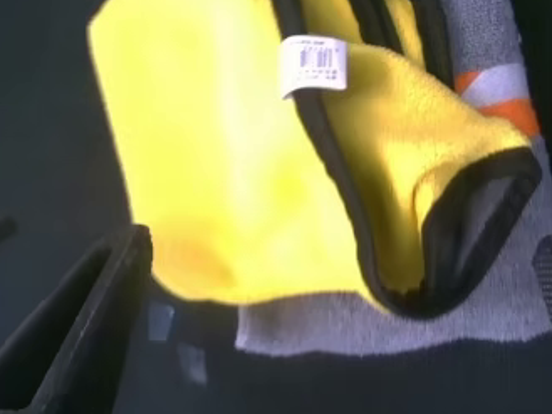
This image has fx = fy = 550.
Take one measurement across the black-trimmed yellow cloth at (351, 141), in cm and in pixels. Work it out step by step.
Real span ≈ 17.6 cm
Opposite edges: (114, 141), (525, 141)
Span in pixels = 525 - 114 = 411 px
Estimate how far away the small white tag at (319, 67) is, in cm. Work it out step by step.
Real span ≈ 2.1 cm
Opposite edges: (281, 67), (346, 67)
Span in pixels = 346 - 281 = 65 px
Distance = focal length · real span / span in pixels = 550 · 2.1 / 65 = 17.8 cm
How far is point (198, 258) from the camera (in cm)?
24.6
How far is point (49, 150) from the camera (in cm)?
38.4
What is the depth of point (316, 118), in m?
0.18
